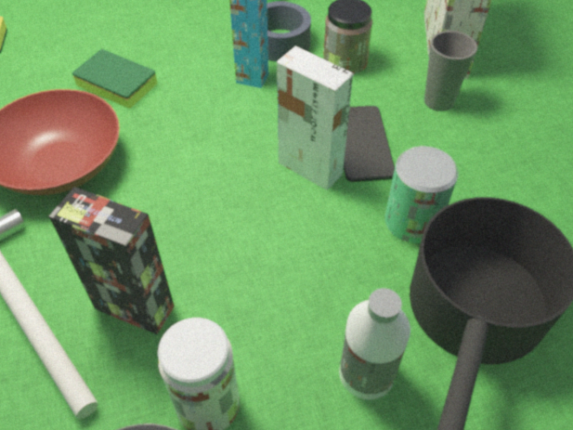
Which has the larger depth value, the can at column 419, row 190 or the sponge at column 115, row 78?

The sponge

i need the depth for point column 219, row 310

73.2 centimetres

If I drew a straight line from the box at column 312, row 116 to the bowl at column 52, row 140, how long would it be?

39.8 centimetres

